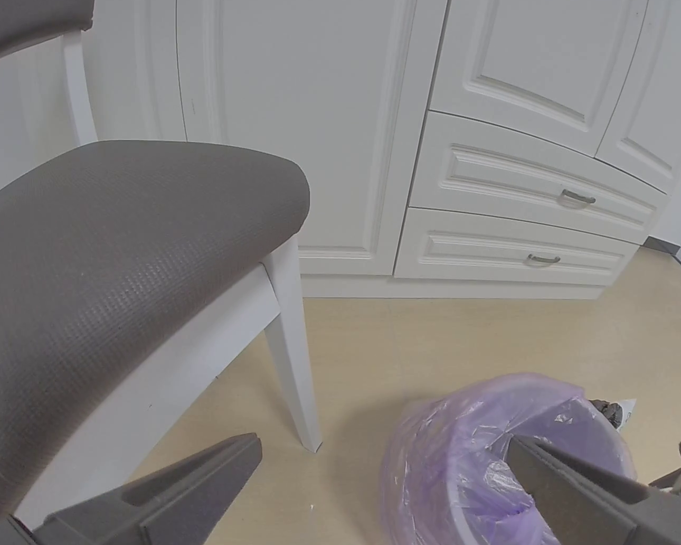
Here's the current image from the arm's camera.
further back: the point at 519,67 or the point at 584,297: The point at 584,297.
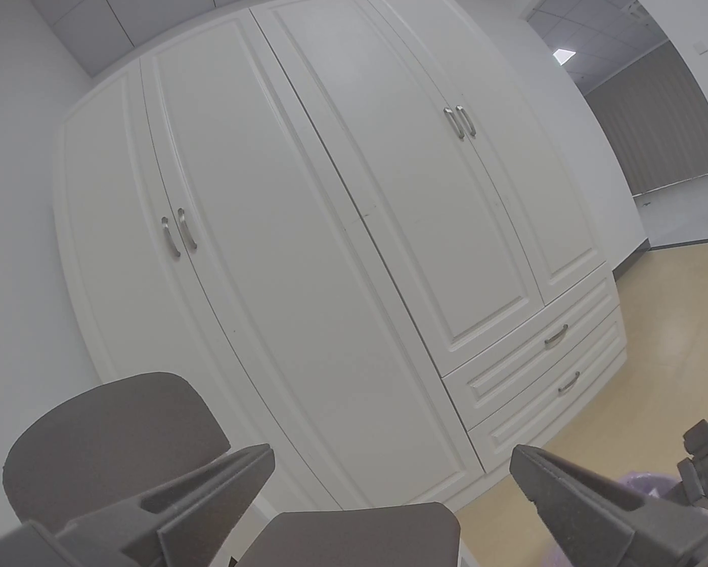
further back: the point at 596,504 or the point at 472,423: The point at 472,423.
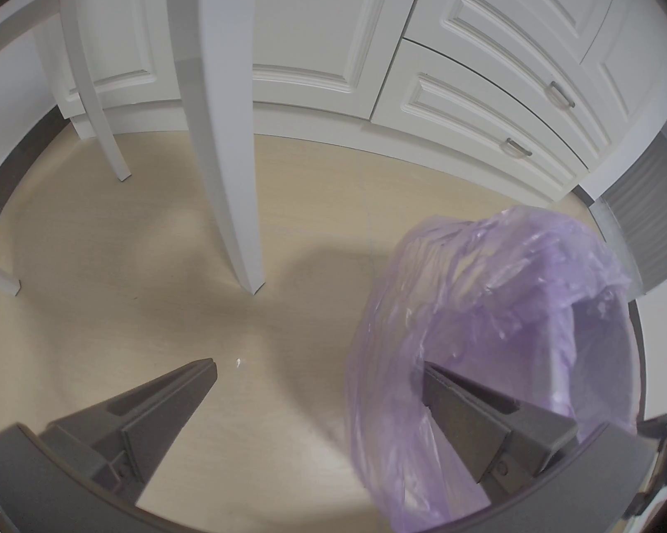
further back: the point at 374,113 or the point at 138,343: The point at 374,113.
